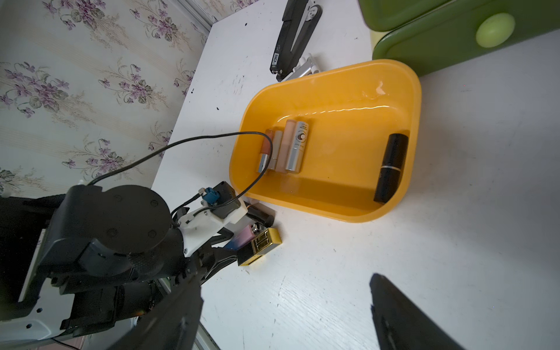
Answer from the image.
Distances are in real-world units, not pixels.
Pixel column 472, row 31 and pixel column 439, row 334: distance? Somewhere around 251mm.
Distance of pixel column 439, row 334 from the lens? Looks like 62mm.
Order pixel column 324, row 91 and pixel column 214, row 23 by distance to the camera: which is closest? Pixel column 324, row 91 is nearer the lens.
Report the depth value at pixel column 472, row 31. I'd say 186mm.
Tell me how far into the scene pixel column 426, row 205 sits, measured from the camera. About 205mm from the camera.
